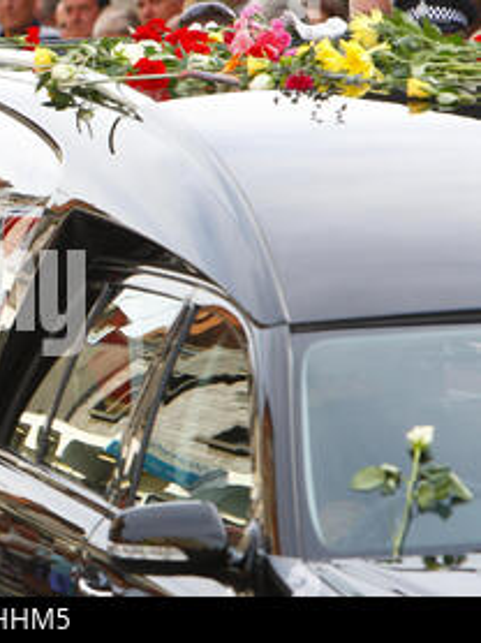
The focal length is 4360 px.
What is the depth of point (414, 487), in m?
7.719
